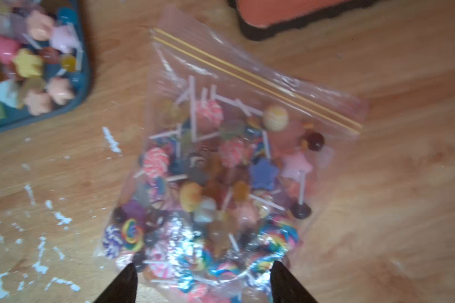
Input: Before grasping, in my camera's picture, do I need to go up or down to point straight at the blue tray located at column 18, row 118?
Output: up
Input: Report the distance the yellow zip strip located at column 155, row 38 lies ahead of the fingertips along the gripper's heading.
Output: roughly 0.150 m
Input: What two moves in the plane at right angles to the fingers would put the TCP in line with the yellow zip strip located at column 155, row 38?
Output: 0.049 m left, then 0.108 m up
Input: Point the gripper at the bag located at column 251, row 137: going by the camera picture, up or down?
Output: up
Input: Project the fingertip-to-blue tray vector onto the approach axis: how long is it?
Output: roughly 0.127 m
